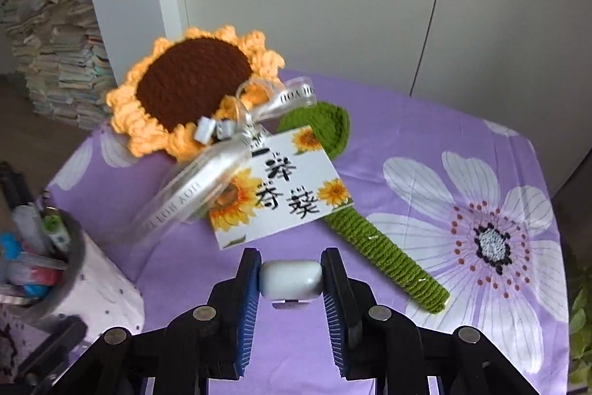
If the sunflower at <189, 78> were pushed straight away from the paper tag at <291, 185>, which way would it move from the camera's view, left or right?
Left.

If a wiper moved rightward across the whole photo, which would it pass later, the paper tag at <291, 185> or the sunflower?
The paper tag.

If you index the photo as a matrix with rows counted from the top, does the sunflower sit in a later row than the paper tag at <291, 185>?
No.

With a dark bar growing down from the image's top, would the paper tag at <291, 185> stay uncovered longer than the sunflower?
Yes.

